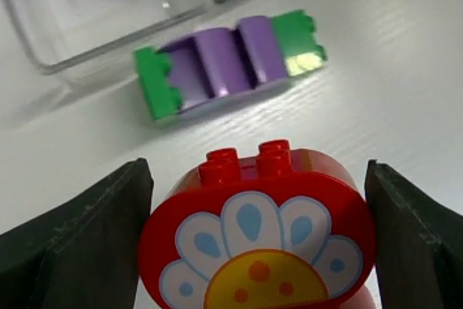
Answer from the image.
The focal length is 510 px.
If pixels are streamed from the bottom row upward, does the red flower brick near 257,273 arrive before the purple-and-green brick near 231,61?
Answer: yes
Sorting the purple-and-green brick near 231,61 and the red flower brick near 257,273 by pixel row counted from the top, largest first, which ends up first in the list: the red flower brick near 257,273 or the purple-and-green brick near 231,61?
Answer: the red flower brick
